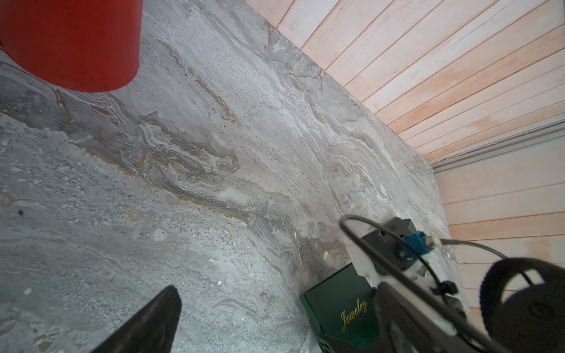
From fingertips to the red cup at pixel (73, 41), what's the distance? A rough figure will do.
20 centimetres
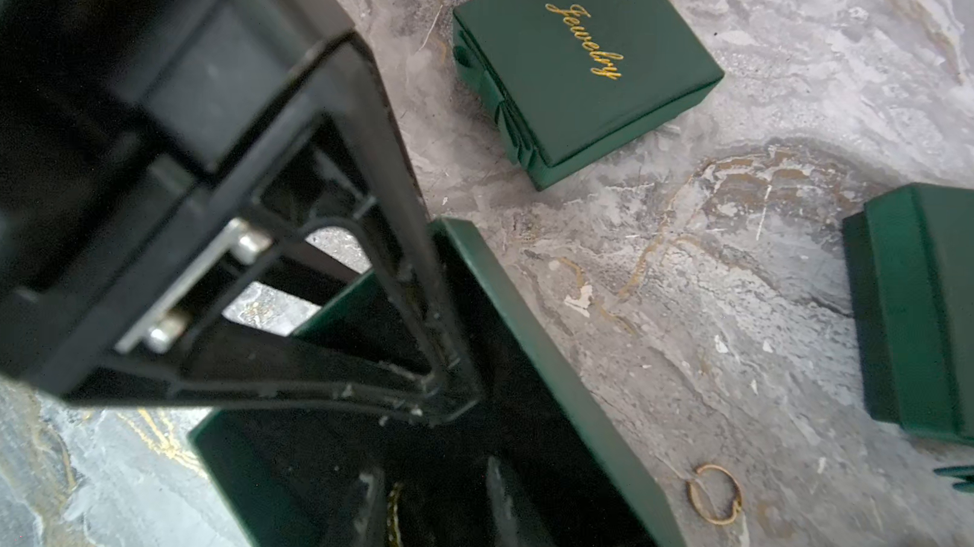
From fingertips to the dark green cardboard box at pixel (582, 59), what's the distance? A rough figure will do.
16 centimetres
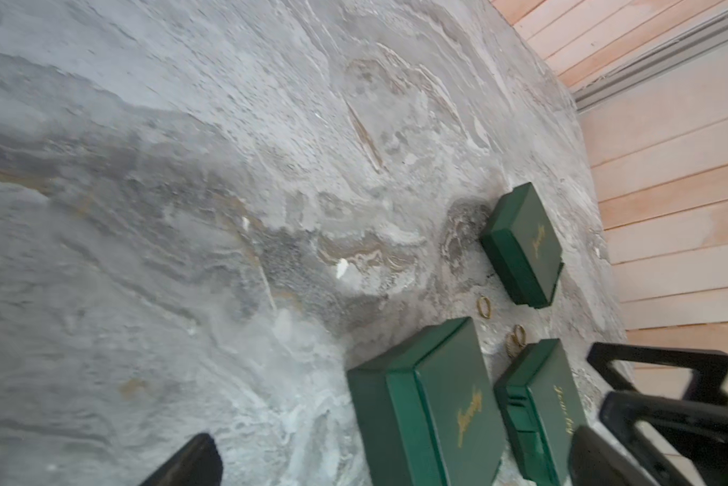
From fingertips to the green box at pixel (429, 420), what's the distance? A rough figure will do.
9 centimetres
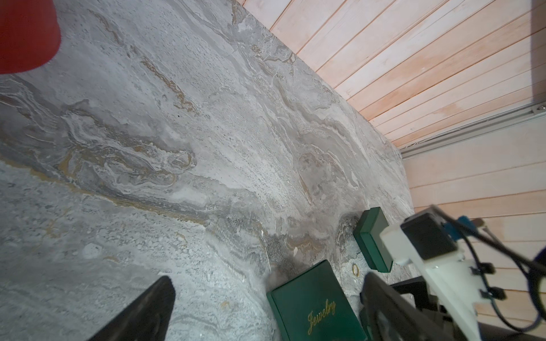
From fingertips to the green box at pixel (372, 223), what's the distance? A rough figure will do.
33 centimetres
